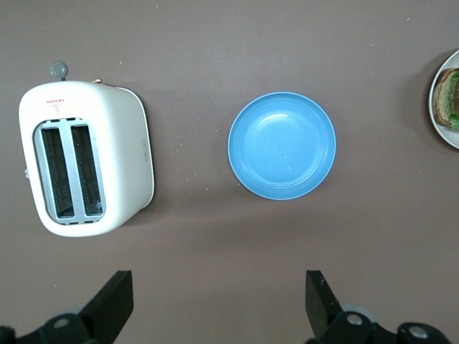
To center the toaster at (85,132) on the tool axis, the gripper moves 8.2 inches left and 3.4 inches up.
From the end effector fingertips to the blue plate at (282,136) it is 16.4 inches.
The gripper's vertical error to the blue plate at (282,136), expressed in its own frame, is 3.3 inches up.
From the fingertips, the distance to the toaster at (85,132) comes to 13.7 inches.
